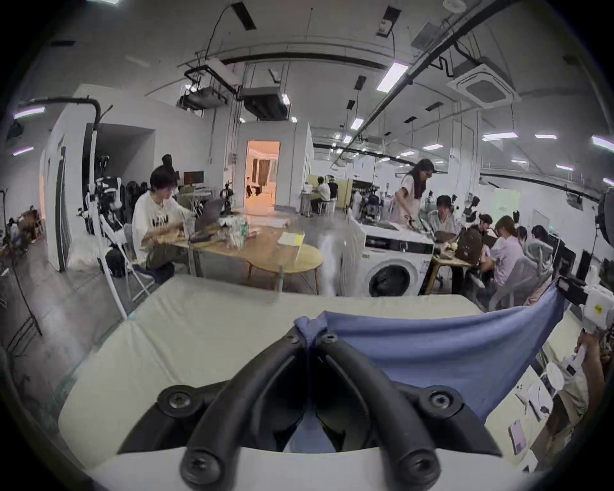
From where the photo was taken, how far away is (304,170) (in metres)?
5.592

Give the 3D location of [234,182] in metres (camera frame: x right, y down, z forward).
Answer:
(-2.370, -2.085, 5.438)

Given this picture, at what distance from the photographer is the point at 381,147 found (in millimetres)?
6596

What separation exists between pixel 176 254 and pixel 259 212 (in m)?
4.306

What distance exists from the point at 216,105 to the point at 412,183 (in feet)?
18.685

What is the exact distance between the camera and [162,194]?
3.409 ft

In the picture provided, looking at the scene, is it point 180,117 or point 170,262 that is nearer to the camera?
point 170,262

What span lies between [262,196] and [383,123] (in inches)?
232.99

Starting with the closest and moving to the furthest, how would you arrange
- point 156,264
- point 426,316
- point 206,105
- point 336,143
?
1. point 426,316
2. point 156,264
3. point 206,105
4. point 336,143

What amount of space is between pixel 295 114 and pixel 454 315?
283.06 inches

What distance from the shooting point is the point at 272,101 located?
373.9cm

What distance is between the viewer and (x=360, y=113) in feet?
18.167

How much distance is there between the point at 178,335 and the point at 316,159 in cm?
714.6

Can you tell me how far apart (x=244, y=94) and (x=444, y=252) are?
5260mm

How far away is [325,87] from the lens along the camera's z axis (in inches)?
184.04

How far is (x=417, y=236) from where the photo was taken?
1304 mm

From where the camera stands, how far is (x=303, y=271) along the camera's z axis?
1.501 m

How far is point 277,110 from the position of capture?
4236mm

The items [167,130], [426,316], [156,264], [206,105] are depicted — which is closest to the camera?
[426,316]

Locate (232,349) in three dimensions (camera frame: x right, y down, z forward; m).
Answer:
(-0.268, 0.371, 0.548)

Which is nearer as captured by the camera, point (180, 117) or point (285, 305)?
point (285, 305)

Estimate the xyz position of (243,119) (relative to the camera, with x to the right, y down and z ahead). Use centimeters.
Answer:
(-210.9, -422.2, 487.0)

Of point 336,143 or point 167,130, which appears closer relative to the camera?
point 167,130
